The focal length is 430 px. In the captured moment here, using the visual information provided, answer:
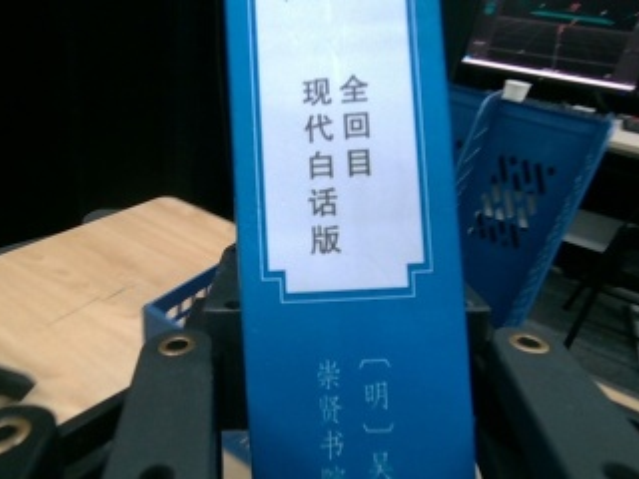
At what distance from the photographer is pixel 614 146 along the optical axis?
1.409 m

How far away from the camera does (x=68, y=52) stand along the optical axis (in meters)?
1.252

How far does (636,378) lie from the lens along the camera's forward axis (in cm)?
156.9

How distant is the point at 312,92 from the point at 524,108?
37.5 centimetres

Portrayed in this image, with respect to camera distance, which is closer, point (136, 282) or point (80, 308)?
point (80, 308)

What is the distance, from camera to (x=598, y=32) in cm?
167.0

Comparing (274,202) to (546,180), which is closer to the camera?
(274,202)

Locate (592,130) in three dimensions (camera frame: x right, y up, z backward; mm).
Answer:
(222, 89, -370)

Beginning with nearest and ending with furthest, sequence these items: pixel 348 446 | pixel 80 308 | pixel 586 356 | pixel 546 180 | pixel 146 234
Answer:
pixel 348 446
pixel 546 180
pixel 80 308
pixel 146 234
pixel 586 356

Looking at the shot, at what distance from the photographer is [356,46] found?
68 mm

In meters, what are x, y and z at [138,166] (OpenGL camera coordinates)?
(-0.705, 0.284, -1.638)

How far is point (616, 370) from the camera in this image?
62.69 inches

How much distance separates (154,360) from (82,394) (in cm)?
35.9

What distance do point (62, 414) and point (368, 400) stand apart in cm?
36.7

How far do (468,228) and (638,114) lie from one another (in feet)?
5.601

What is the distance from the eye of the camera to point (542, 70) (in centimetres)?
178.6

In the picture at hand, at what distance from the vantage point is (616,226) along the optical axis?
1.919 meters
